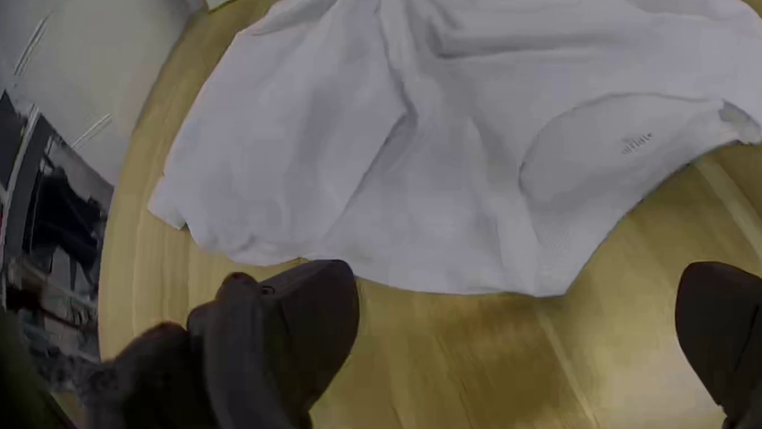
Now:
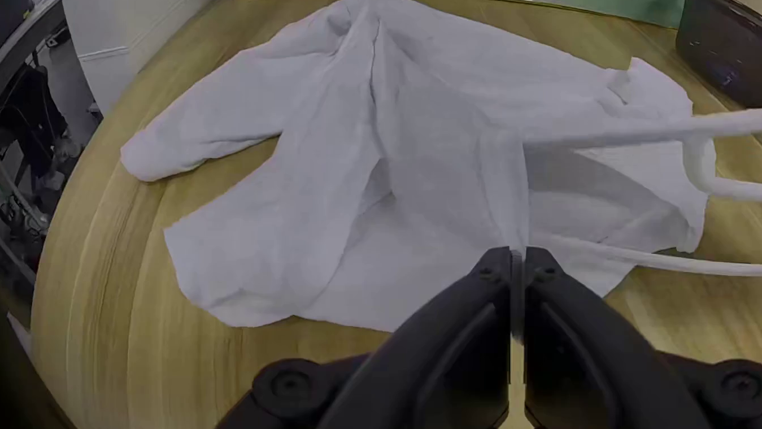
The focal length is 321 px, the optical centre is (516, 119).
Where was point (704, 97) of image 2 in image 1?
out of view
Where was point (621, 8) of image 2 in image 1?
out of view
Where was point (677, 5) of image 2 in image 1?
out of view
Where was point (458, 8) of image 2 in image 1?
out of view
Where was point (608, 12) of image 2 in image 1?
out of view
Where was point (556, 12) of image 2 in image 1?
out of view
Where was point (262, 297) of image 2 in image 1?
moved
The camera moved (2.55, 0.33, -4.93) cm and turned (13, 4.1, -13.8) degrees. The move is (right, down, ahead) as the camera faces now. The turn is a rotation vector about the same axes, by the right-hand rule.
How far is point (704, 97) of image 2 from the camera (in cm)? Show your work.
Same point in image 1: out of view, so can't triangulate
Estimated depth ≈ 49.8 cm
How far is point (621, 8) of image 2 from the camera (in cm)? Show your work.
Same point in image 1: out of view, so can't triangulate
Estimated depth ≈ 71.0 cm
